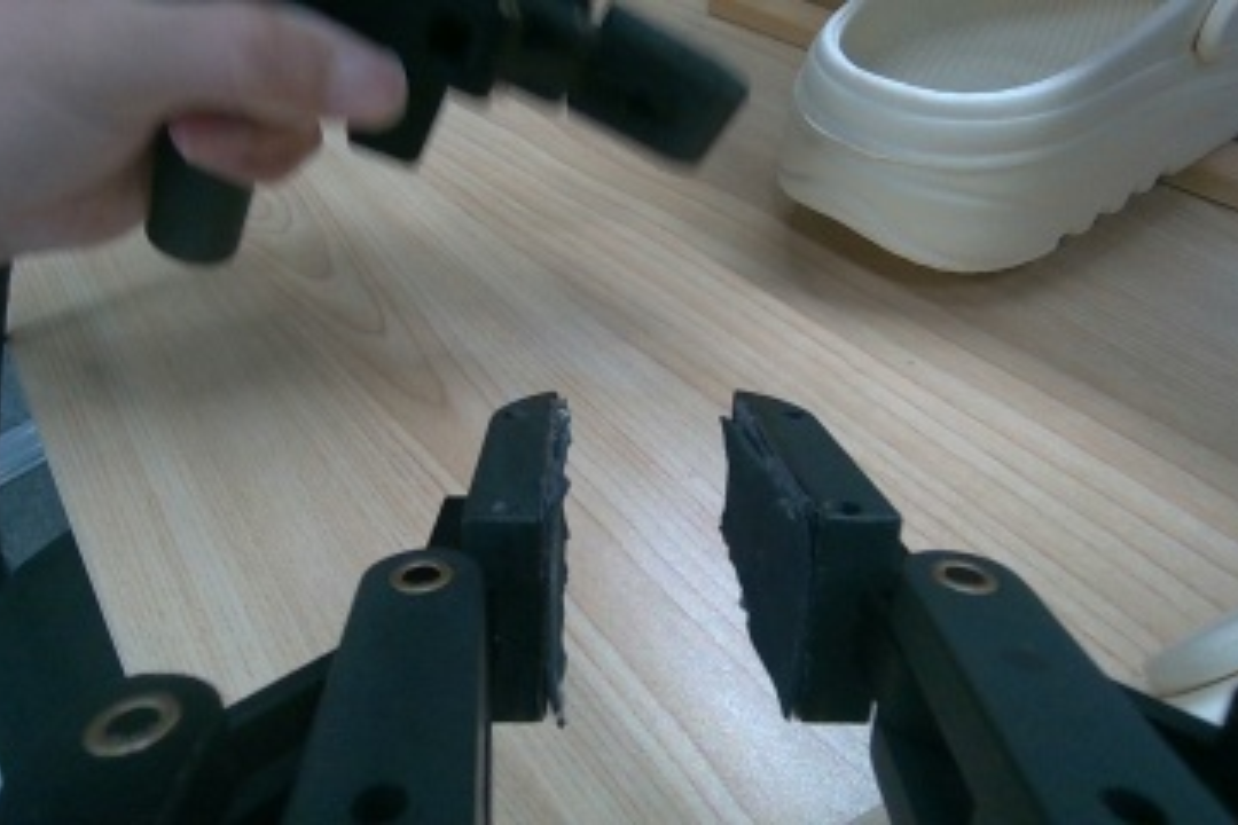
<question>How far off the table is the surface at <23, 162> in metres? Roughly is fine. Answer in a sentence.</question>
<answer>Its height is 0.08 m.</answer>
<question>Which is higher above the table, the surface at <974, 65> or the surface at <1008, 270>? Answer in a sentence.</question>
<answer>The surface at <974, 65> is higher.</answer>
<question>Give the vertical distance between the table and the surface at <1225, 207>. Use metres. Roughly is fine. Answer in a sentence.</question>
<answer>It's 0.00 m up.</answer>
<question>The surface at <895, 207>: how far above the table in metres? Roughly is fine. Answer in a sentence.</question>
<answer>It's 0.03 m up.</answer>
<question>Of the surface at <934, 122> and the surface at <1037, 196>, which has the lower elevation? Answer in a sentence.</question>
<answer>The surface at <1037, 196> is lower.</answer>
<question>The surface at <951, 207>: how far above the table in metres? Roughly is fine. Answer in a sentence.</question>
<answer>Its height is 0.03 m.</answer>
